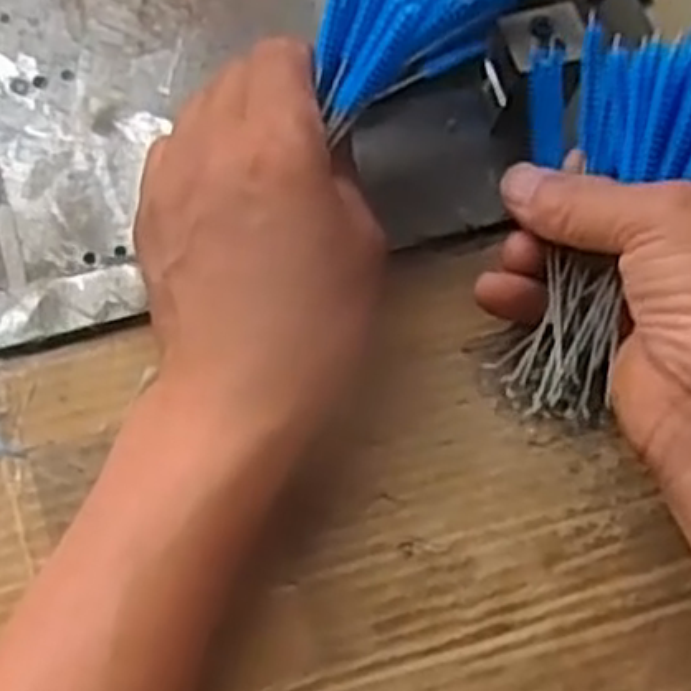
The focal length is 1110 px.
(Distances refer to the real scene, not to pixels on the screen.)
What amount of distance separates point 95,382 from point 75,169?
8.7 centimetres

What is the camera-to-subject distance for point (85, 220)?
1.363 ft

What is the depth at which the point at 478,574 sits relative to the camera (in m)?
0.395

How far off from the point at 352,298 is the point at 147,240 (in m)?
0.074

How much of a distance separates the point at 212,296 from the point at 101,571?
95 mm

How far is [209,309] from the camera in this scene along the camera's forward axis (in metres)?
0.358

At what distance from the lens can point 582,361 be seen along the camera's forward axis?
0.411m

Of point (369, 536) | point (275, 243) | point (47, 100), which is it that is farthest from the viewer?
point (47, 100)

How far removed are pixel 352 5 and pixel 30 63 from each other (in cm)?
14.9

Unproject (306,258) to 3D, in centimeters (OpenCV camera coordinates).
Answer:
(-1.3, -2.7, 34.9)

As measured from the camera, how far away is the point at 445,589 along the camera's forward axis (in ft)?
1.280

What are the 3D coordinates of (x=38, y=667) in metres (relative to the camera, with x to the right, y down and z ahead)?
(-0.088, 0.093, 0.308)

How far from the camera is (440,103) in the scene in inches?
18.01

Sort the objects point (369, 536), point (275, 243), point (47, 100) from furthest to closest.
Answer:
point (47, 100) > point (369, 536) > point (275, 243)

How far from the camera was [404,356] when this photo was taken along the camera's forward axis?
41.8cm

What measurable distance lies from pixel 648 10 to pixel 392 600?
27.7cm

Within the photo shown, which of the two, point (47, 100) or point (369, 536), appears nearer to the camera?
point (369, 536)

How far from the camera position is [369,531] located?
392 mm

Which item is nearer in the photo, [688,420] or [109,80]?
[688,420]

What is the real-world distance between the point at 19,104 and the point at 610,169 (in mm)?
224

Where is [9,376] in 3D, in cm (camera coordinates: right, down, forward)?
(-12.3, 1.1, 39.3)

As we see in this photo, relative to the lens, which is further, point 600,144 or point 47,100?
point 47,100

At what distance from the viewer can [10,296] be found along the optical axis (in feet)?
1.309
